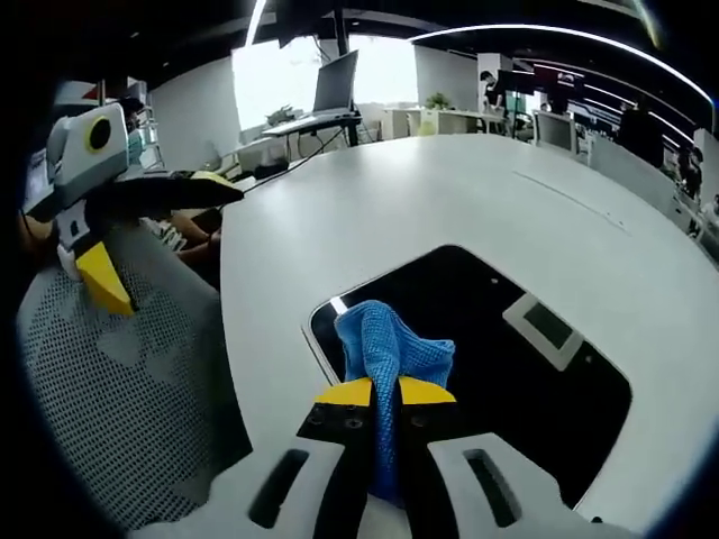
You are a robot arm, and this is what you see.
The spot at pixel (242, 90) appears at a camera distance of 257 centimetres.
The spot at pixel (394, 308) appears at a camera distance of 17 centimetres.
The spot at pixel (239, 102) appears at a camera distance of 269 centimetres.
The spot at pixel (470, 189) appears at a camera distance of 35 centimetres.
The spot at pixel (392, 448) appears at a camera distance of 7 centimetres.
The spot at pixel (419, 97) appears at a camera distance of 414 centimetres.
